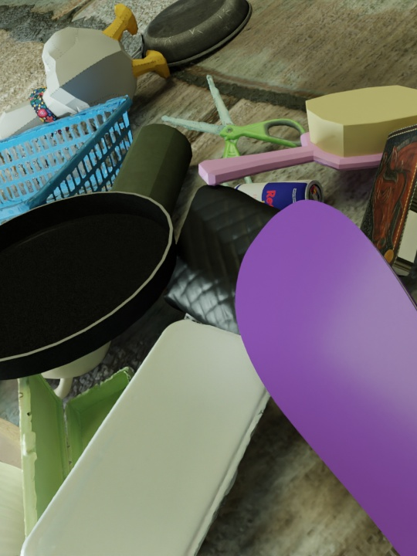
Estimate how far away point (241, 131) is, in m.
0.764
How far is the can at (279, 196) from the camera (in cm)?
69.5
